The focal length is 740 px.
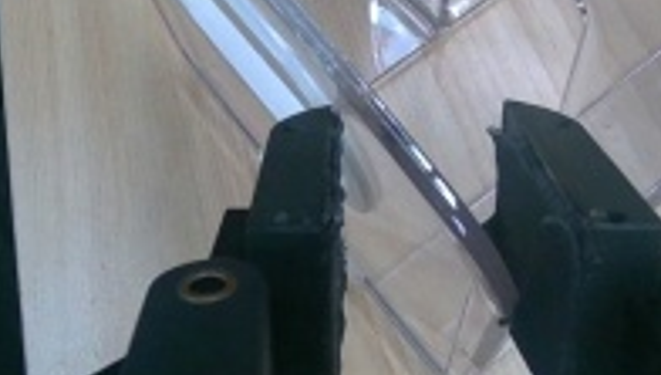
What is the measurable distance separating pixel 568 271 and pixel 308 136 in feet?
0.120

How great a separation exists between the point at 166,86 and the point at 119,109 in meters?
0.019

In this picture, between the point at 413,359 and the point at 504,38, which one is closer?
the point at 413,359

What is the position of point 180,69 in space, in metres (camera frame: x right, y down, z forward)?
(-0.056, -0.044, 0.273)

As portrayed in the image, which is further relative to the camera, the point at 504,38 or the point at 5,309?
the point at 5,309

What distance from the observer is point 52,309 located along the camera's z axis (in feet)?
0.800

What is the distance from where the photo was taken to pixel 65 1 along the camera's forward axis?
0.291 meters

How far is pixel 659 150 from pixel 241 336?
0.210 meters

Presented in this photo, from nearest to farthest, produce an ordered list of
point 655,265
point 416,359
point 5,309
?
point 655,265
point 416,359
point 5,309

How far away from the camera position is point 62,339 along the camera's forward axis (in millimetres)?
239

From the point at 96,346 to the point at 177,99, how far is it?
0.291 ft

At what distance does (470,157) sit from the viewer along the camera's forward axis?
0.249 m

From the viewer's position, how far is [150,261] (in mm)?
246

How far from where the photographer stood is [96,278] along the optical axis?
0.246 metres

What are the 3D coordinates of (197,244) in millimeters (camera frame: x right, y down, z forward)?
(-44, 18, 246)

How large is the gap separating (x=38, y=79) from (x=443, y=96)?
15.2 centimetres

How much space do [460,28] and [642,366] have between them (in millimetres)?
205

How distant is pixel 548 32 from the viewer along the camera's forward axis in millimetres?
262

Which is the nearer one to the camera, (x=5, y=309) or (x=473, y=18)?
(x=473, y=18)

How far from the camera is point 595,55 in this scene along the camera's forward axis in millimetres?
257

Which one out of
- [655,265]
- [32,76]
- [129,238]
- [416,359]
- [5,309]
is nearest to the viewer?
[655,265]

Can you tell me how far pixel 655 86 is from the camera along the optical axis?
0.249m

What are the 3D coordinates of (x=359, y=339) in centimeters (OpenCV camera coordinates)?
(0.9, 4.6, 22.8)
